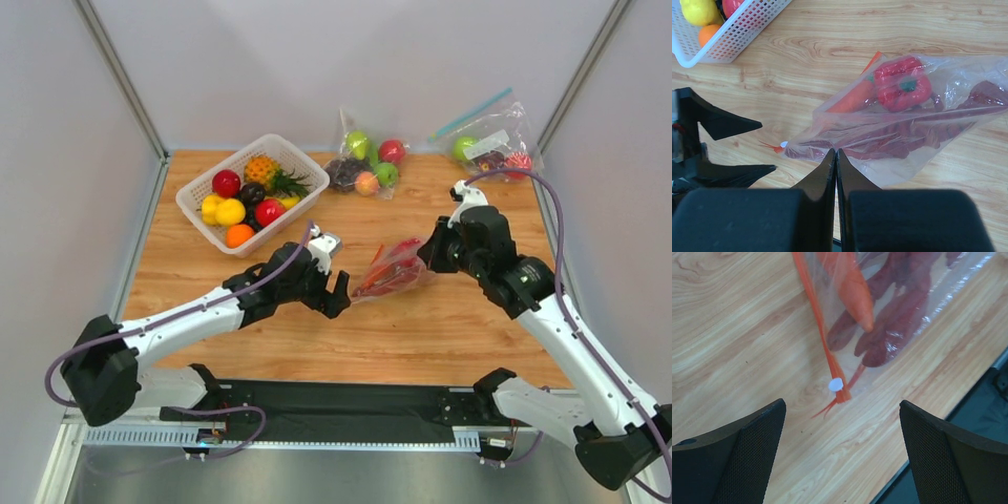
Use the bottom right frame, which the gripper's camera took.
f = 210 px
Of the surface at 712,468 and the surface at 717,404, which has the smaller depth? surface at 712,468
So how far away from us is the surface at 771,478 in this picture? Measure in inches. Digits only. 9.6
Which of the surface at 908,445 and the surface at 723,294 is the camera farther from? surface at 723,294
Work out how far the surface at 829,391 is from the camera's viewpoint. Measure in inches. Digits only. 10.5
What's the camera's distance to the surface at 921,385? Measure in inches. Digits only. 12.0
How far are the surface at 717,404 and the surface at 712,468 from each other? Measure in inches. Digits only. 7.5
